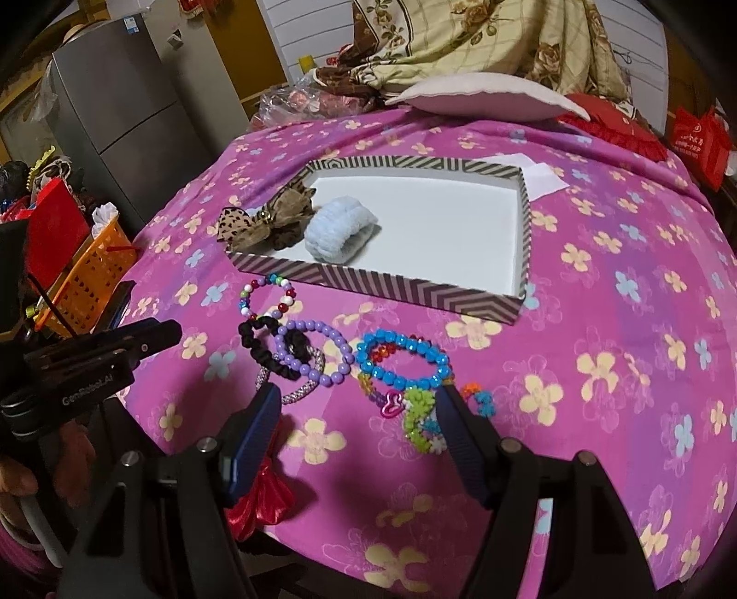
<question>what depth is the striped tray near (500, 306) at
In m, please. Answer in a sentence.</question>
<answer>The striped tray near (500, 306) is at a depth of 0.200 m.</answer>
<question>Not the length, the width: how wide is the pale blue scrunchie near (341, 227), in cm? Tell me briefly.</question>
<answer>The pale blue scrunchie near (341, 227) is roughly 7.7 cm across.</answer>
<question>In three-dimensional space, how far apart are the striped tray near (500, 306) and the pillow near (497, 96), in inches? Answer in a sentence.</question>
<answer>A string stretched from the striped tray near (500, 306) to the pillow near (497, 96) would measure 19.1 in.</answer>
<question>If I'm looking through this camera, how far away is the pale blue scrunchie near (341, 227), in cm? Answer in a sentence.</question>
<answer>The z-distance from the camera to the pale blue scrunchie near (341, 227) is 26.9 cm.</answer>
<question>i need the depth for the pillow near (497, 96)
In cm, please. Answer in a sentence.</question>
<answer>From the viewpoint of this photo, the pillow near (497, 96) is 37.4 cm away.</answer>
